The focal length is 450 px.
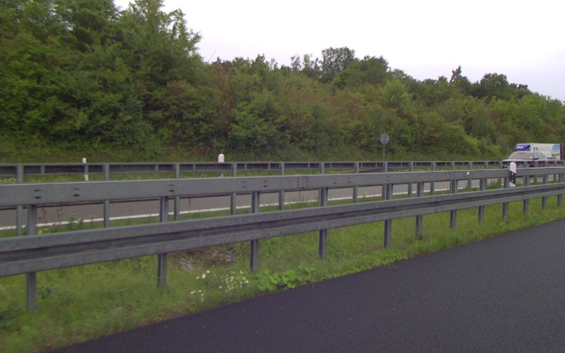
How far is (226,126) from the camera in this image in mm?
26031

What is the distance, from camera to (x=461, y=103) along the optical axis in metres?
75.2

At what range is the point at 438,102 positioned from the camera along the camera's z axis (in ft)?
247

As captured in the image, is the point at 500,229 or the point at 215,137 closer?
the point at 500,229

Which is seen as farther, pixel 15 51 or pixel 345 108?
pixel 345 108

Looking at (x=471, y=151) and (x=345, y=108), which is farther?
(x=471, y=151)

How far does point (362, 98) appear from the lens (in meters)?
39.2

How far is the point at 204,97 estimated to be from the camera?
25259 millimetres

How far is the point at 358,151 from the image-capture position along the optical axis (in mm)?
33508

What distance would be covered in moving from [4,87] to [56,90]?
217cm

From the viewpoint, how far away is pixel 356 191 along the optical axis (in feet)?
40.0

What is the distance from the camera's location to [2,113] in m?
18.3

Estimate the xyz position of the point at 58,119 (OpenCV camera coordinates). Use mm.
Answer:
(-10220, -2511, 20393)

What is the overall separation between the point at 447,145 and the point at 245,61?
2143 cm

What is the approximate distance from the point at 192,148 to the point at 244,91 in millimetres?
5178

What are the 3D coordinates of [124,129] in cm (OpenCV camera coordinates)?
(-781, -224, 2217)

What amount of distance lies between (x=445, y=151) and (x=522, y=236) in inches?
1428

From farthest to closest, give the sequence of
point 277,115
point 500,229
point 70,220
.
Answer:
point 277,115, point 500,229, point 70,220

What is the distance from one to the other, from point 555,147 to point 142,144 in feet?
240

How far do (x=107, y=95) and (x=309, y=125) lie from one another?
13.7 metres

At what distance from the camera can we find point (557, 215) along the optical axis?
11.4m

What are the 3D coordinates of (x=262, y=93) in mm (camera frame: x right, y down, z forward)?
(-1279, -5207, 29460)

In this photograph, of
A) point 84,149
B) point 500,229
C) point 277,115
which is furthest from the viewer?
point 277,115
